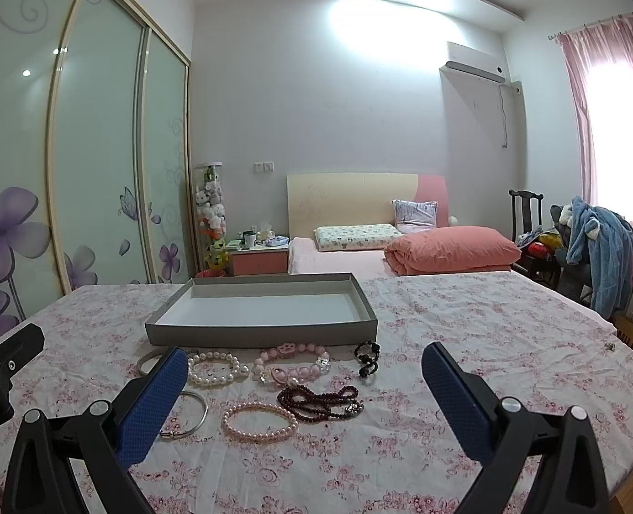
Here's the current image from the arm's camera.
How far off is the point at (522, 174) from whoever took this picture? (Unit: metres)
2.51 metres
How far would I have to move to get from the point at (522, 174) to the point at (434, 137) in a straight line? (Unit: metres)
1.25 metres
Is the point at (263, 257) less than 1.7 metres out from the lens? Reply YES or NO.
NO
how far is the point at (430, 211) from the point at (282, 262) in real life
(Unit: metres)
1.38 metres
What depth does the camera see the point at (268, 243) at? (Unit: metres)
2.26 metres
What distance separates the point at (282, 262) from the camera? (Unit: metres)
2.19 metres
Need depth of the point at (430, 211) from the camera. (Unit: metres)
2.38 metres
